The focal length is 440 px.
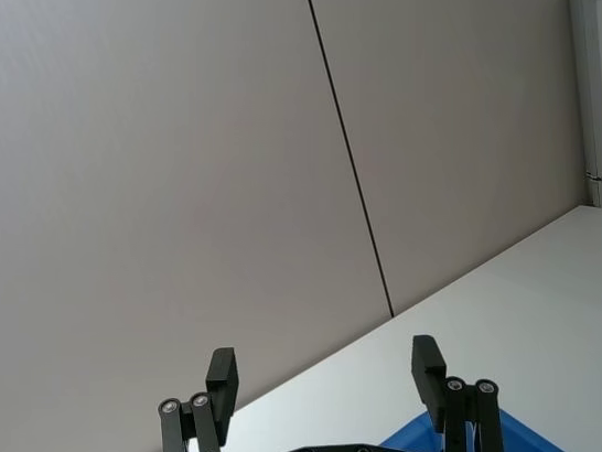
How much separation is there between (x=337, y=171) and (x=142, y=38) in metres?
0.264

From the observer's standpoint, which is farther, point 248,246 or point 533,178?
point 533,178

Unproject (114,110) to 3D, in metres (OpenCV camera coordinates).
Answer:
(-0.183, -0.113, 0.420)

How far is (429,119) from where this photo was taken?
585 mm

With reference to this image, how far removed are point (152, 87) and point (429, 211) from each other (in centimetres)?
39.8

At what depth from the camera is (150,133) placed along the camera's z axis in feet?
1.440

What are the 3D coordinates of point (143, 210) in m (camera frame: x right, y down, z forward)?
(-0.163, -0.017, 0.450)

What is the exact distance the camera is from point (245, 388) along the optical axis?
0.537 meters

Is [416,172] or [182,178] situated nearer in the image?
[182,178]

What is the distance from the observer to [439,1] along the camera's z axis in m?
0.552

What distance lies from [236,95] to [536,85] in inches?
18.79

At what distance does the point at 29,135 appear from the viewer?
39.3 centimetres

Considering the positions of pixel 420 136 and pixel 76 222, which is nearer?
pixel 76 222

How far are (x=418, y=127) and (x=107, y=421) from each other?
0.513 m

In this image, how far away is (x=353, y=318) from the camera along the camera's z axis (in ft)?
1.954

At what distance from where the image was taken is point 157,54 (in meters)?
0.427

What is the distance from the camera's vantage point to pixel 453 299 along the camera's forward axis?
0.598 meters

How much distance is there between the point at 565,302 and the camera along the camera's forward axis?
0.532 m

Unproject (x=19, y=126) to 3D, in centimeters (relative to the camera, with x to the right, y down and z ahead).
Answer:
(-25.6, -9.1, 38.9)

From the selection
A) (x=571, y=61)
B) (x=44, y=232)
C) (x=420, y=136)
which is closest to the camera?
(x=44, y=232)

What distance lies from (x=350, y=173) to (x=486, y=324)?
9.87 inches

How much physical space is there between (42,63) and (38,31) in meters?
0.028

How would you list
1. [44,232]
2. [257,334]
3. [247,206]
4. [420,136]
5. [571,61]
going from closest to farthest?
[44,232], [247,206], [257,334], [420,136], [571,61]
